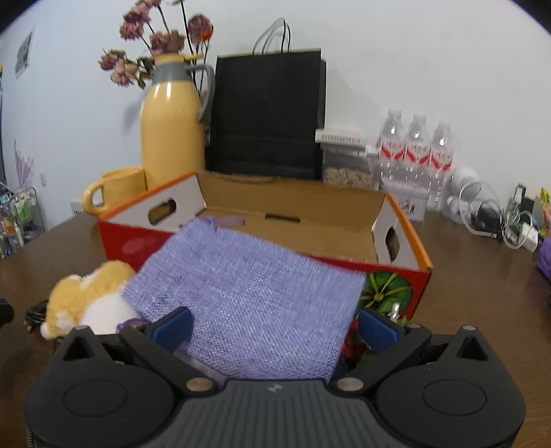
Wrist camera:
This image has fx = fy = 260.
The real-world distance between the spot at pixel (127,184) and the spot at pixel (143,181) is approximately 0.042 m.
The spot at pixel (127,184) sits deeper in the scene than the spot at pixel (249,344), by 0.280 m.
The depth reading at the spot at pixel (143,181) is 0.452 m.
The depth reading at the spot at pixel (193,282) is 0.159 m.
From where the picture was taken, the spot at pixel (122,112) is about 0.704 m away.
